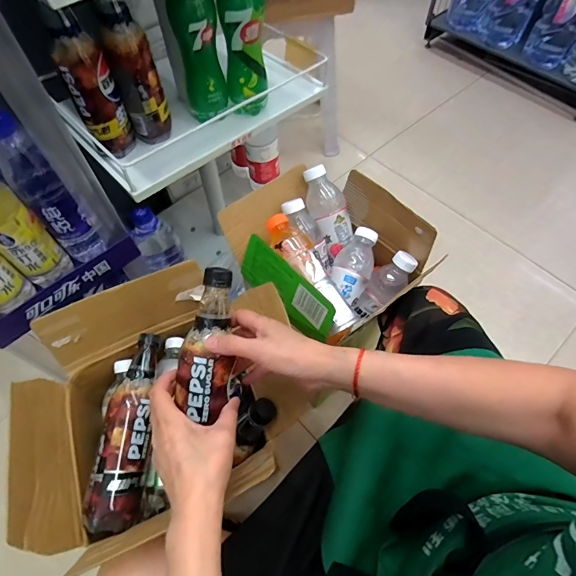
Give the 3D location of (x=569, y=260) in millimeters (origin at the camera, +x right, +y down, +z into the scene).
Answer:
(846, -83, 1156)

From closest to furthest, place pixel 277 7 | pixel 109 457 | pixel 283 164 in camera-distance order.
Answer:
pixel 109 457 → pixel 277 7 → pixel 283 164

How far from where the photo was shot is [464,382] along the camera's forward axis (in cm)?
33.3

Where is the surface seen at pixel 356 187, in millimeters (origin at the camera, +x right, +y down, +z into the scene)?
(123, -181, 692)

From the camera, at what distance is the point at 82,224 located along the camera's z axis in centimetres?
52.7

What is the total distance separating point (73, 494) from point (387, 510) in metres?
0.372

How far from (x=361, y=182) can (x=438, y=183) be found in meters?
0.800

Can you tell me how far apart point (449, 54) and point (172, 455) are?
212.0 cm

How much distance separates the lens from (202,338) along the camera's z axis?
15.47 inches

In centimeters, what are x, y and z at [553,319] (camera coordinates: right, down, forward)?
(73.4, 8.7, 106.7)

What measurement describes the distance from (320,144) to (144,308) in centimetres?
105.0

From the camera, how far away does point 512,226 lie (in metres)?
1.154

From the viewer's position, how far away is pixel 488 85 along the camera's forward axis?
5.486 ft

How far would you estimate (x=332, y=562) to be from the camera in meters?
0.402

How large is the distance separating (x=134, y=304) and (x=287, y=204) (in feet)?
0.997

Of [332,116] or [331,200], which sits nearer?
[331,200]

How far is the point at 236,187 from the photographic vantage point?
113.5cm

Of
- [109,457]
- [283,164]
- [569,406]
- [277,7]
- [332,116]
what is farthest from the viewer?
[283,164]

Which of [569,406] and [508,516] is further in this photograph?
[508,516]

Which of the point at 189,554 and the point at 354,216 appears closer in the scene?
the point at 189,554

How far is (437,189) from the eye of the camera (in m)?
1.318

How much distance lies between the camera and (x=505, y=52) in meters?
1.649

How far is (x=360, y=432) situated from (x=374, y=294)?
263 millimetres
